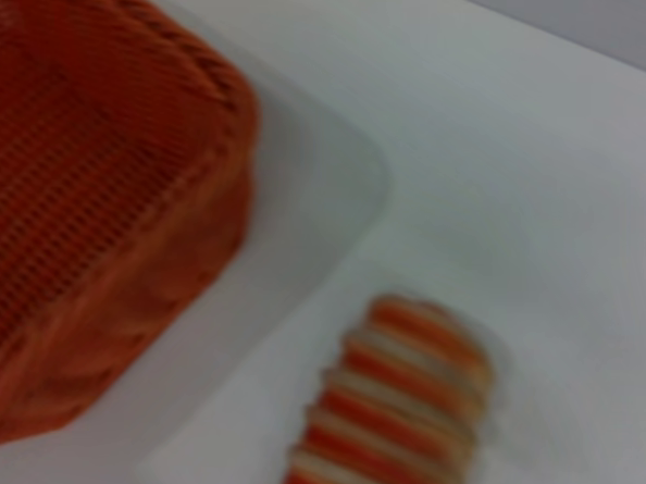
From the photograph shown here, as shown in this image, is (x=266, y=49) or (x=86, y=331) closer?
(x=86, y=331)

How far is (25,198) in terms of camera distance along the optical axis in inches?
14.23

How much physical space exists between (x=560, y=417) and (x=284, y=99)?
0.686 ft

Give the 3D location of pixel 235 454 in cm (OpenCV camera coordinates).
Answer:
(-3.6, 8.8, 27.7)

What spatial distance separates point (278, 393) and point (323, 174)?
0.359 feet

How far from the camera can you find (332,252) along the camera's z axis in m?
0.307

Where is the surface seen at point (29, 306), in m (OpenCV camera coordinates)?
(-0.144, 0.032, 0.331)

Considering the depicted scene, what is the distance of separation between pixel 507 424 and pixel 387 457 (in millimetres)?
52

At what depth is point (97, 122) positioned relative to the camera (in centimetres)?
37.4

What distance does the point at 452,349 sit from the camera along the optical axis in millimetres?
248

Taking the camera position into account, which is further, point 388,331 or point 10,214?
point 10,214

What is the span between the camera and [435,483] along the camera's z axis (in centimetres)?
23.0

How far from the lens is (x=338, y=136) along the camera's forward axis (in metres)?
0.334

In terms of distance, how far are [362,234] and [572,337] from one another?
0.102 meters

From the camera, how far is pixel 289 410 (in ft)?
0.915

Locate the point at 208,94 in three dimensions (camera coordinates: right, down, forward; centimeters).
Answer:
(-4.4, -5.7, 25.4)

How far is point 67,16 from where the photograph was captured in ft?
1.089

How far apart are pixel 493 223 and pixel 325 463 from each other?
0.127 meters

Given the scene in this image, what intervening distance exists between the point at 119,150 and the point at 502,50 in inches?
8.18

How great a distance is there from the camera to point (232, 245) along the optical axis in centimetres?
30.6
